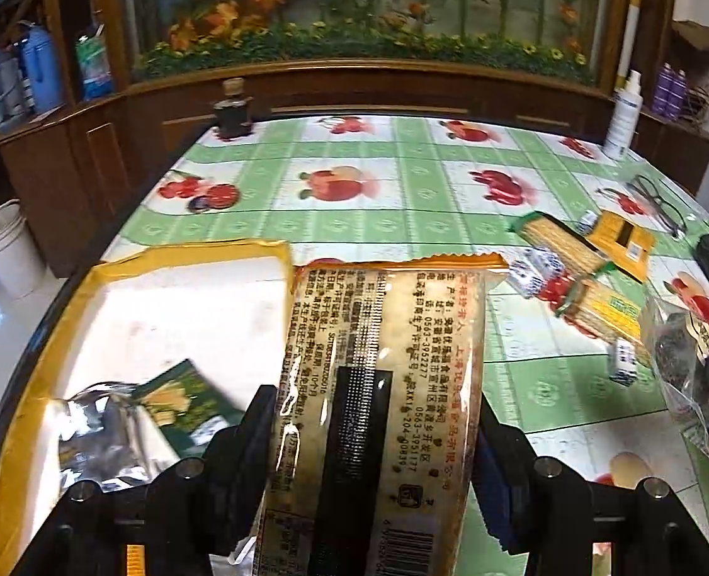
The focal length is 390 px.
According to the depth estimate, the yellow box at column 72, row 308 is 25.5 centimeters from the camera.
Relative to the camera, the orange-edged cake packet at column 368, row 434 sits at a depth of 9.2 centimeters.
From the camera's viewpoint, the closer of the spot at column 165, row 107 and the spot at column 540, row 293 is the spot at column 540, row 293.
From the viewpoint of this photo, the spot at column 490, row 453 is 8.1 centimeters away.
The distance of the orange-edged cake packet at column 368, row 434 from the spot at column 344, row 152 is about 47.8 centimeters.
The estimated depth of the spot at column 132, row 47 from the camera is 103.5 centimeters.
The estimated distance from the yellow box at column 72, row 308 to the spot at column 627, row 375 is 43.5 centimeters.
